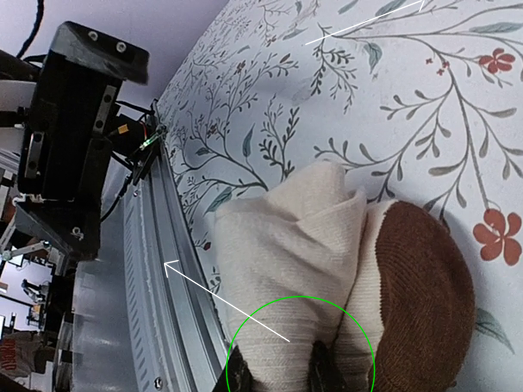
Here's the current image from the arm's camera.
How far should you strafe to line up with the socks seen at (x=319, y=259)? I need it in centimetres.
right: 1.1cm
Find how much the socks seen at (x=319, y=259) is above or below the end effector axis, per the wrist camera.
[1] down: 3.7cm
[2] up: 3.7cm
[2] up: 3.7cm
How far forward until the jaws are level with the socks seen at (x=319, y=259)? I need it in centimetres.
0.7cm
